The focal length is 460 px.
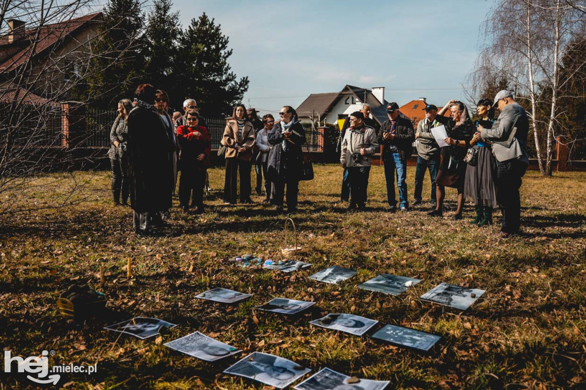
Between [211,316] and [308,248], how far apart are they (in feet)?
7.52

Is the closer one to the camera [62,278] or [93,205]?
[62,278]

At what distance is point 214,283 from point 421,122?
6185 millimetres

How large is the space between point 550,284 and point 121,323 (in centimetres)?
380

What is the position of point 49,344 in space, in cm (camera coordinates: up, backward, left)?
(-101, -306, 163)

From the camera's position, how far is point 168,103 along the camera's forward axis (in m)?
6.89

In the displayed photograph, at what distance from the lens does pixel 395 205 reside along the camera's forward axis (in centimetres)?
873

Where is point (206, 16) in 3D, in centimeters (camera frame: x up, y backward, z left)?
(998, -2555, 484)

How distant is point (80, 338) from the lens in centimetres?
314

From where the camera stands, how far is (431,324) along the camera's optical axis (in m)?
3.43

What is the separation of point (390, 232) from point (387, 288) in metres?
2.59

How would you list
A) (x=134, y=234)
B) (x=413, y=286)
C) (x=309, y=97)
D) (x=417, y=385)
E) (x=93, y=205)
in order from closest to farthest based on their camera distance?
(x=417, y=385) → (x=413, y=286) → (x=134, y=234) → (x=93, y=205) → (x=309, y=97)

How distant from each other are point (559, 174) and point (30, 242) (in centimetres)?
2241

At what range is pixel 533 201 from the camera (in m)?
10.6

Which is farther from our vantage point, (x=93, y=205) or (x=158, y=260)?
(x=93, y=205)

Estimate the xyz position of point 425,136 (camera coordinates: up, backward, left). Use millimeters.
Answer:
(1136, -8922, -2592)

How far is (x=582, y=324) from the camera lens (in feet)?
10.9

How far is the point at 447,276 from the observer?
183 inches

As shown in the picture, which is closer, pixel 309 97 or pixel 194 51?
pixel 194 51

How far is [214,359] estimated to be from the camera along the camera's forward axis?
2837mm

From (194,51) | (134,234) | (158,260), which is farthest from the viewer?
(194,51)

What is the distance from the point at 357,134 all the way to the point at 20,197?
22.7 feet

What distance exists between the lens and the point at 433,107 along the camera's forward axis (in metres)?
8.91
